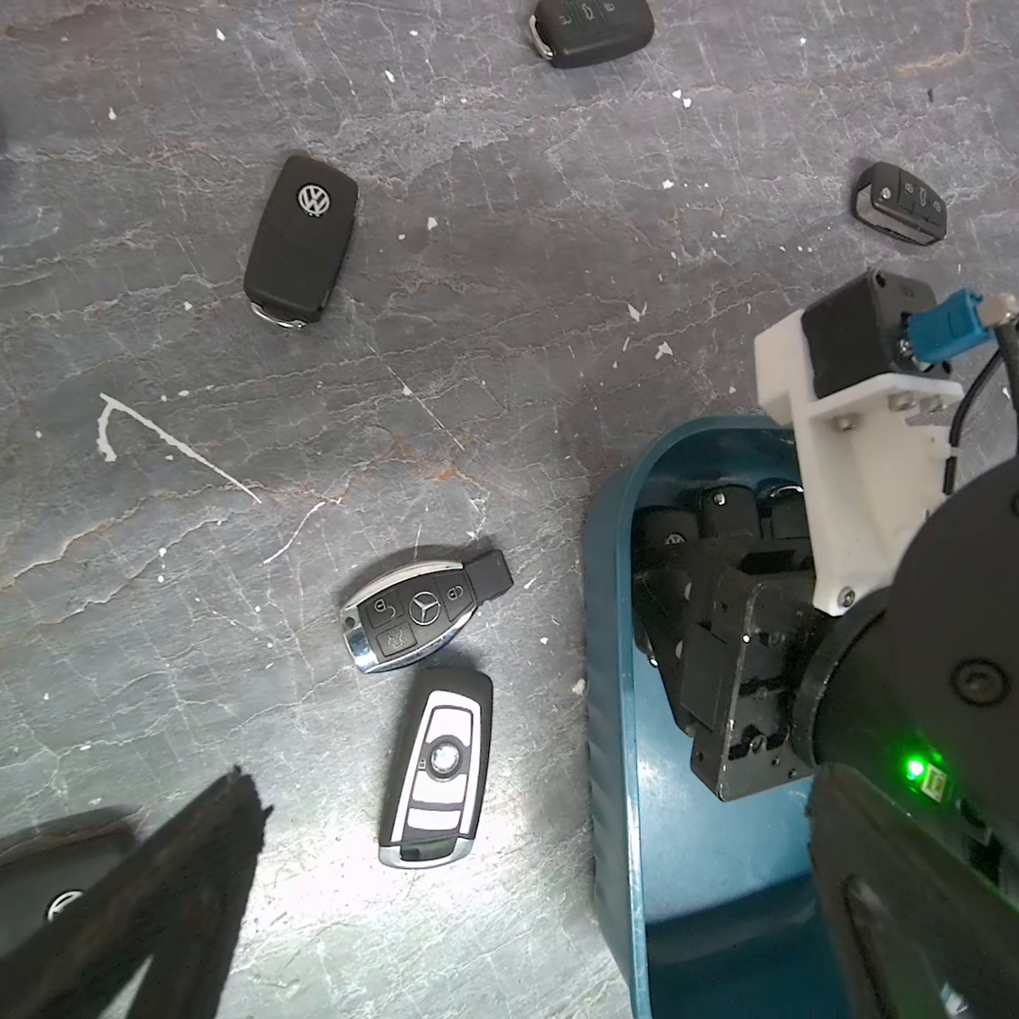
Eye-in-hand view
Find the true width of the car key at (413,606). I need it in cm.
3.5 cm
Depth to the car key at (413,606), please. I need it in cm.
23.7 cm
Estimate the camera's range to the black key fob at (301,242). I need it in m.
0.238 m
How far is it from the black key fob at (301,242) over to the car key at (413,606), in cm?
15.0 cm
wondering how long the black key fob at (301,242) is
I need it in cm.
6.8 cm
